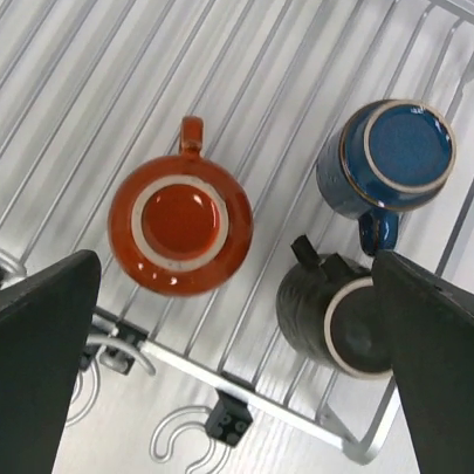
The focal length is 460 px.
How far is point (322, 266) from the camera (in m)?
0.252
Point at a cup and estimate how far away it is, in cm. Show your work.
Pixel: (180, 215)
Edge pixels: (131, 276), (229, 175)
Span in the image = √((229 − 131)² + (276 − 175)²) = 141 px
Real span ≈ 7.6 cm
Depth = focal length × real span / span in the image = 460 × 7.6 / 141 = 24.8 cm
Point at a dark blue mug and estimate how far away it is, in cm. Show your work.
Pixel: (389, 163)
Edge pixels: (339, 131), (426, 202)
Span in the image = √((426 − 339)² + (202 − 131)²) = 112 px
Real span ≈ 6.1 cm
Depth = focal length × real span / span in the image = 460 × 6.1 / 112 = 25.1 cm
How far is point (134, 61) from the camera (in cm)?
34.7
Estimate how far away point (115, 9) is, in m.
0.354
